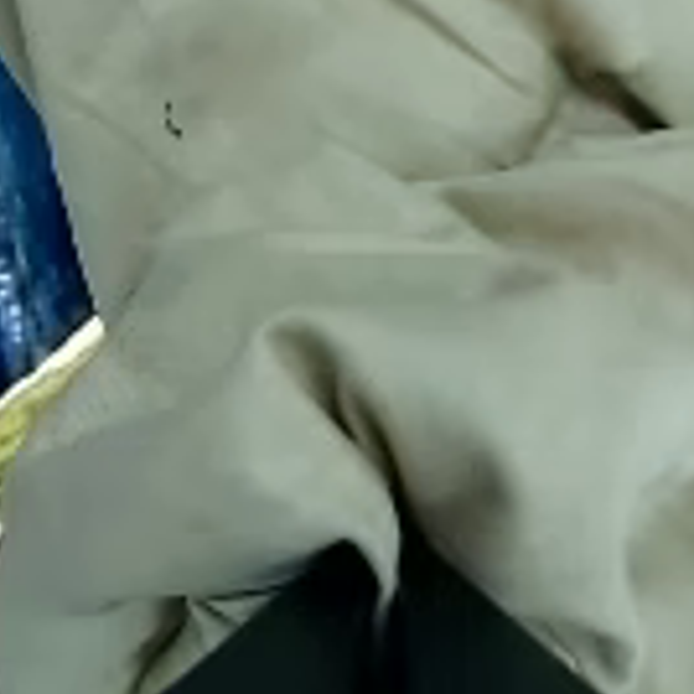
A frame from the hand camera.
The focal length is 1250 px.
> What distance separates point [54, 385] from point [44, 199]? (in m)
0.044
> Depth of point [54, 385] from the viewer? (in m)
0.295
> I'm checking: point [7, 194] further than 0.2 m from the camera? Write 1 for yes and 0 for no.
1
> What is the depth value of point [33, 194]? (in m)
0.292
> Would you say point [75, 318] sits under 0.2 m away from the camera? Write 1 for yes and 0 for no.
0
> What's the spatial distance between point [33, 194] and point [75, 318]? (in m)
0.030
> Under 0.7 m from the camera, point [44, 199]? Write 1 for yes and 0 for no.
1
